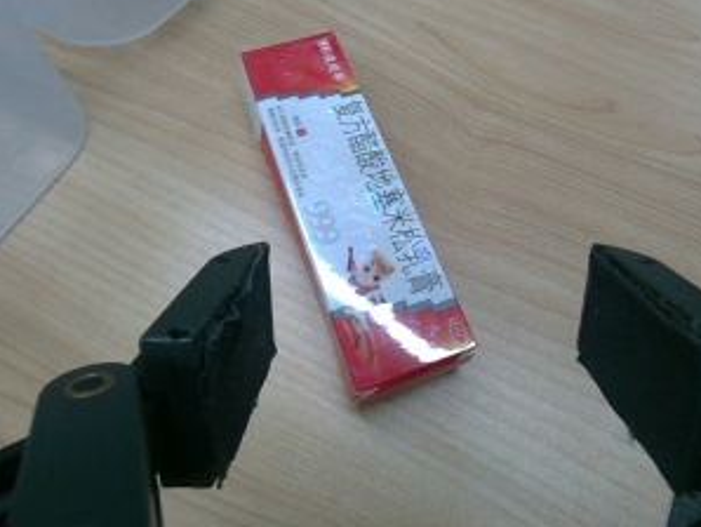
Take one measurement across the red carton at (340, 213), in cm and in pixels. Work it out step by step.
True size ≈ 3.9 cm
Endpoints: (297, 229), (405, 190)
Size in pixels = √((405 - 297)² + (229 - 190)²) = 115 px
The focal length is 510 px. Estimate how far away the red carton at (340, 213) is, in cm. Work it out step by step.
Depth = focal length × true size / size in pixels = 510 × 3.9 / 115 = 17.3 cm
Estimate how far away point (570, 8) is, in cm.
25.1
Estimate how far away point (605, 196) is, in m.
0.208
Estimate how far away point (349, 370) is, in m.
0.151
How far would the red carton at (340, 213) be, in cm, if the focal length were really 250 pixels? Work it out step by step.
Depth = focal length × true size / size in pixels = 250 × 3.9 / 115 = 8.5 cm
